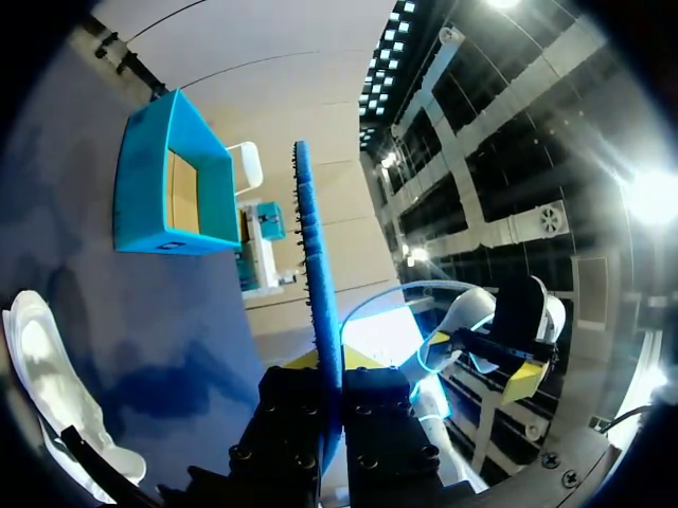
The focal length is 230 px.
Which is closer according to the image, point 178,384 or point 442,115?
point 178,384

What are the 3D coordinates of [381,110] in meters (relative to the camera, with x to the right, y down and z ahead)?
(1.365, -4.484, 5.574)

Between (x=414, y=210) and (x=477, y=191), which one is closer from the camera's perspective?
(x=477, y=191)

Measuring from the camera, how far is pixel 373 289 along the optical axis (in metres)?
2.245

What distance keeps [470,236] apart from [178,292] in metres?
5.422

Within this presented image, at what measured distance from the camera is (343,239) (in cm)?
234.2

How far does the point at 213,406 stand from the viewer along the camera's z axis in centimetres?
42.7

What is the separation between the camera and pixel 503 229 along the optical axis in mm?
3615

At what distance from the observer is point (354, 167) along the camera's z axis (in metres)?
2.602

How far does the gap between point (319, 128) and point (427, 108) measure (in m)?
4.077

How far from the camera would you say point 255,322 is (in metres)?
2.076

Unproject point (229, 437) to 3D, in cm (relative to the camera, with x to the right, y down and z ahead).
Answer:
(-29.9, 49.8, 42.2)

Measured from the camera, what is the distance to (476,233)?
4356 millimetres

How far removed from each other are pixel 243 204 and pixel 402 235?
5.999m

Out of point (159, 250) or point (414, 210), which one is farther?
point (414, 210)

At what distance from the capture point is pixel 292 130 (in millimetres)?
2184

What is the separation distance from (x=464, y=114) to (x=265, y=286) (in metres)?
5.092
